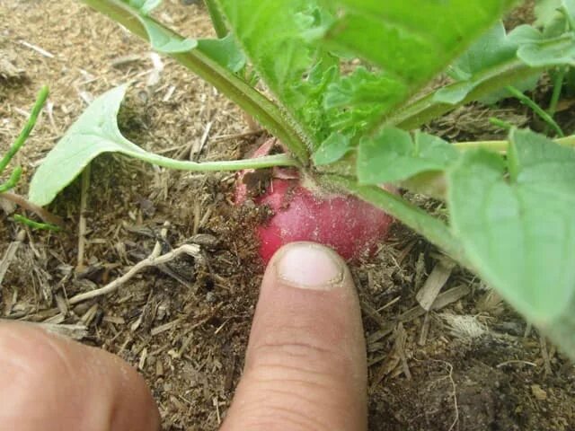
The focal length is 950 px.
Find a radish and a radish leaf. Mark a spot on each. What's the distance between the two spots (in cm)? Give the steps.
Radish: pixel (313, 216), depth: about 21.1 cm
Radish leaf: pixel (111, 141), depth: about 21.8 cm
Offset across the image: about 4.9 cm
Depth offset = 21.8 - 21.1 = 0.7 cm
Distance = sqrt(offset across the image^2 + depth offset^2) = sqrt(4.9^2 + 0.7^2) = 4.9 cm
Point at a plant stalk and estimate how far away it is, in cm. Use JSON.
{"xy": [402, 214], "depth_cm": 18.1}
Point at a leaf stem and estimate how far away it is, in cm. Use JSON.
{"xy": [213, 164], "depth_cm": 20.6}
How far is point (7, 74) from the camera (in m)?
0.261
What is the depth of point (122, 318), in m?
0.229
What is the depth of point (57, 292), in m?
0.231
